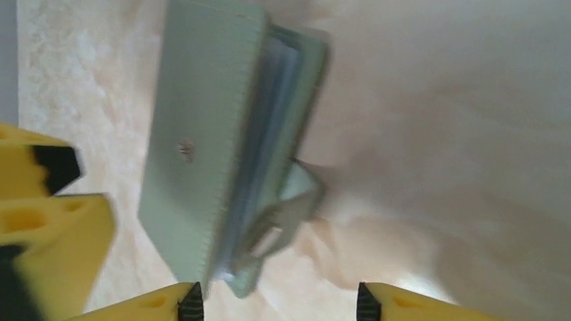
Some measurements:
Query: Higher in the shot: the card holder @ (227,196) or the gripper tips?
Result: the card holder @ (227,196)
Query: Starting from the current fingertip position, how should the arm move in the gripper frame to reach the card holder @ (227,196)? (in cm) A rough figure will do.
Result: left: 2, up: 1 and forward: 4
